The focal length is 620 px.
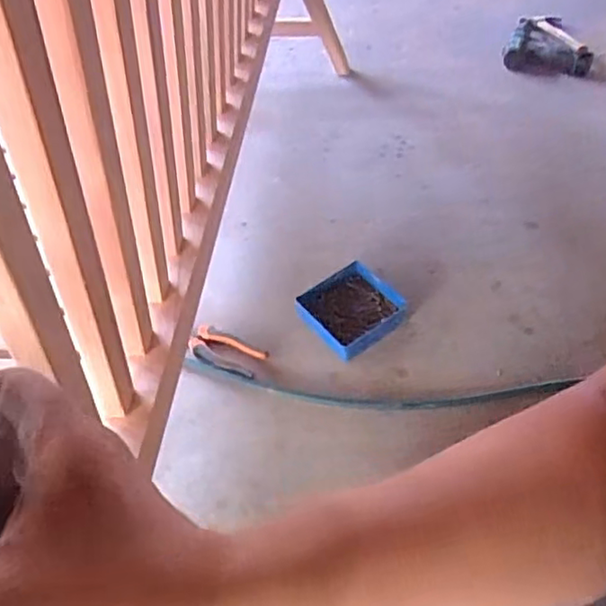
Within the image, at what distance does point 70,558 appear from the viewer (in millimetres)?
226

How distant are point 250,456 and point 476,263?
0.516 m

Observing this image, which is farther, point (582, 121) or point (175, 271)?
point (582, 121)

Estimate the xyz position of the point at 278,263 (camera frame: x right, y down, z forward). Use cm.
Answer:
(-4.3, -7.3, 115.9)

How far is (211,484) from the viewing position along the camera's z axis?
0.901 m

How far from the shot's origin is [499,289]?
1.034 m

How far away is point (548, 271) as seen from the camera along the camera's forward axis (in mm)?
1047

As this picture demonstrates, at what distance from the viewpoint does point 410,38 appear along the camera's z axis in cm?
171.5

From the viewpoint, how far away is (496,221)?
115.5 centimetres

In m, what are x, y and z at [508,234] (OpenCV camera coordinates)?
(0.387, -0.130, 1.128)

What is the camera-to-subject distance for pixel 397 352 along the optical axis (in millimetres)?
971

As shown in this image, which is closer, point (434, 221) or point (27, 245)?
point (27, 245)

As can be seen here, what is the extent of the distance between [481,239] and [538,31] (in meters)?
0.715

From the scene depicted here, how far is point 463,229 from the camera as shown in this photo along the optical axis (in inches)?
45.42

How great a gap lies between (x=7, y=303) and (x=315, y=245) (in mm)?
886

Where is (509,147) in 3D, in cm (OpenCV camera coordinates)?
(44.9, -33.9, 130.3)

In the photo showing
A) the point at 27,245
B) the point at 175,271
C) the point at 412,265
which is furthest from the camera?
the point at 412,265

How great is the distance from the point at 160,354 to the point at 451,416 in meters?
0.484

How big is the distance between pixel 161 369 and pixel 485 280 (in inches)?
25.59

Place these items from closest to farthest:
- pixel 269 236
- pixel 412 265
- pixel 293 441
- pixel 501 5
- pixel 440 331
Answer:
pixel 293 441
pixel 440 331
pixel 412 265
pixel 269 236
pixel 501 5

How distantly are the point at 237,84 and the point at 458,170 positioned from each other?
1.900ft

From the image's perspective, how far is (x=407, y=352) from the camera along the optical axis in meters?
0.970
